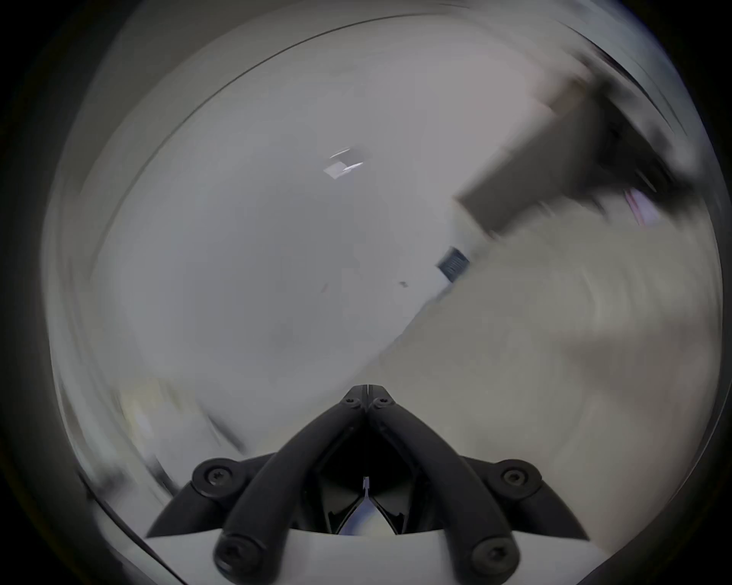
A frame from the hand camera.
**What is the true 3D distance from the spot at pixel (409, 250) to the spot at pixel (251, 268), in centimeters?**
About 92.8 centimeters

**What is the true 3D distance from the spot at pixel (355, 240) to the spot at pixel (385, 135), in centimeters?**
About 78.5 centimeters

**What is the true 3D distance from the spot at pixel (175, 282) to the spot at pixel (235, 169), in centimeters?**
About 88.2 centimeters

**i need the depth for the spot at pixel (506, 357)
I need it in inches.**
About 15.7 inches

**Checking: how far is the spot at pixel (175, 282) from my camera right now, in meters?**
About 1.124 meters

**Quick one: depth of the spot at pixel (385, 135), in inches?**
About 46.7 inches

